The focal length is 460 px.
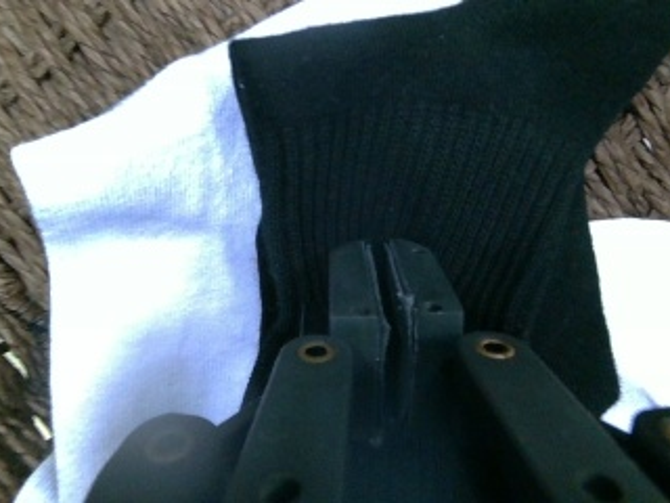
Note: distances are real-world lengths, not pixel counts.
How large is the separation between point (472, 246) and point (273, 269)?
41mm

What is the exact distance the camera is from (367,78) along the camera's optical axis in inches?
3.48

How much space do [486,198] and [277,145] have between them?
0.142ft

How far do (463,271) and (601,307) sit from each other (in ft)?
0.097

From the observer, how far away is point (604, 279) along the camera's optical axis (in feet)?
0.317

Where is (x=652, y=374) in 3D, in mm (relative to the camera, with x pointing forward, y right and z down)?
(95, 67, 26)

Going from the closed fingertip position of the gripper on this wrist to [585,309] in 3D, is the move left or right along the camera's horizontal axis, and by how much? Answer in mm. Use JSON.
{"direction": "right", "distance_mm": 43}

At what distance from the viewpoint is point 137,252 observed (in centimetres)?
10.6

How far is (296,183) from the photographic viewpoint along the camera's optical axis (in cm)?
9.0

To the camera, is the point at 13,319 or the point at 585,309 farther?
the point at 13,319

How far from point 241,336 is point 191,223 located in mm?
26

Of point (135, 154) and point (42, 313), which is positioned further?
point (42, 313)

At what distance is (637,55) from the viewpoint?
88mm

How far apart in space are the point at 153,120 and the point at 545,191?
0.279 feet

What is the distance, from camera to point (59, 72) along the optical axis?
11.7cm

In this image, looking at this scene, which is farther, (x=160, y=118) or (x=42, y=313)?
(x=42, y=313)

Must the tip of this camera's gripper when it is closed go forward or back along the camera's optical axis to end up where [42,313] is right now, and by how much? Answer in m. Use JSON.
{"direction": "forward", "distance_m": 0.021}

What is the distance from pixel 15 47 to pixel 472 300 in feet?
0.427

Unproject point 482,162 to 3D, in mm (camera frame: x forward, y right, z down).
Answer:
(91, 30, -18)

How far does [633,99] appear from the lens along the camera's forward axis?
104mm

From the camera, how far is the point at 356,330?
7.4 centimetres

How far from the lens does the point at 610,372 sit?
0.308 feet

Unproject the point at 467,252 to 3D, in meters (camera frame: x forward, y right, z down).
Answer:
(0.094, 0.027, 0.000)

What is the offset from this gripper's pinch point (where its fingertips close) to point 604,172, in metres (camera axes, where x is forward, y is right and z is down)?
(0.001, 0.059, -0.028)

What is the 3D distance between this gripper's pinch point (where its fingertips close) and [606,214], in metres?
0.063
